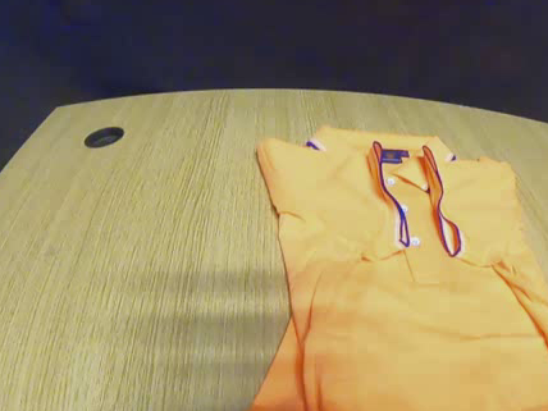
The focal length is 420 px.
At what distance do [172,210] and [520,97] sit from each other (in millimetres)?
618

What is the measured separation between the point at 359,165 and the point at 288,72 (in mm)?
267

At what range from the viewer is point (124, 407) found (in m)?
0.233

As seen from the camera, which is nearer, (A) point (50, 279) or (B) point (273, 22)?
(A) point (50, 279)

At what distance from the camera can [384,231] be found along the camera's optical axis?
37.2cm

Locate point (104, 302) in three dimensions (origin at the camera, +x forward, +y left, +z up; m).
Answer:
(0.309, 0.141, -0.084)

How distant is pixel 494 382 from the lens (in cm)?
24.2

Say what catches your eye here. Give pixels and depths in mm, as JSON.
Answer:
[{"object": "shirt", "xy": [416, 336], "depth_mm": 280}, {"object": "table", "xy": [54, 354], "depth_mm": 266}]

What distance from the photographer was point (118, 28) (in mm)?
560

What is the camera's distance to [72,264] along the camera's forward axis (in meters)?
0.347

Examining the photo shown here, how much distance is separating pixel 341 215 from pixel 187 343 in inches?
7.94

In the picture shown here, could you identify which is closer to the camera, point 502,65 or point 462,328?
point 462,328

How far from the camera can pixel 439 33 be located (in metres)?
0.549

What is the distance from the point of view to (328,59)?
616 millimetres

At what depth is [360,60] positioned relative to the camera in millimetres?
614

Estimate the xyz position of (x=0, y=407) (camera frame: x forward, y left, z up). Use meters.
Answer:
(0.223, 0.213, -0.153)

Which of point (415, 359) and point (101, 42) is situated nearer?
point (415, 359)

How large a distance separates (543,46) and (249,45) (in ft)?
1.540
